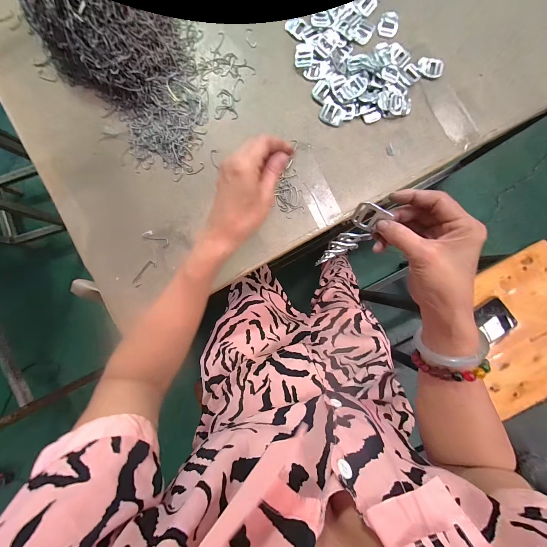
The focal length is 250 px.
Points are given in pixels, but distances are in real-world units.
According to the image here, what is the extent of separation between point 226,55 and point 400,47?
283 millimetres

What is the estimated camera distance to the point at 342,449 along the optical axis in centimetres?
19.8

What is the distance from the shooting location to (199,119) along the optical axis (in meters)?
0.42

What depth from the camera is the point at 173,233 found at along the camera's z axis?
415mm

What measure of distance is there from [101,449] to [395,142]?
526 mm

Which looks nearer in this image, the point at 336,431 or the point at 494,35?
the point at 336,431

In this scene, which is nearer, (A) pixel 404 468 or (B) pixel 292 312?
(A) pixel 404 468

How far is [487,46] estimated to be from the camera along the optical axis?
413 millimetres

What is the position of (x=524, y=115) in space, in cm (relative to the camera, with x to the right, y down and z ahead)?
(39.8, -24.9, 40.6)

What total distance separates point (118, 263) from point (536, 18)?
2.531ft

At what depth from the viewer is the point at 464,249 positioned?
0.22 meters

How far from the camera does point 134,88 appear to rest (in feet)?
1.34

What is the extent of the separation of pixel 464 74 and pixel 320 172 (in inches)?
11.11

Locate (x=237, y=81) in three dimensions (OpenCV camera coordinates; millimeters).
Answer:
(-60, -321, 424)

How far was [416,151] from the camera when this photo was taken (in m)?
0.42

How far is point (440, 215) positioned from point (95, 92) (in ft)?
1.84

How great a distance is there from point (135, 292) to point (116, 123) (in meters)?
0.29

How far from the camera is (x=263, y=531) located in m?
0.14

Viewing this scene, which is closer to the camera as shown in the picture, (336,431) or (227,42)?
(336,431)

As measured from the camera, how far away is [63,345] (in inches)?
45.95

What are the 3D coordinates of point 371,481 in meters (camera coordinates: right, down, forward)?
(0.071, 0.152, 0.181)
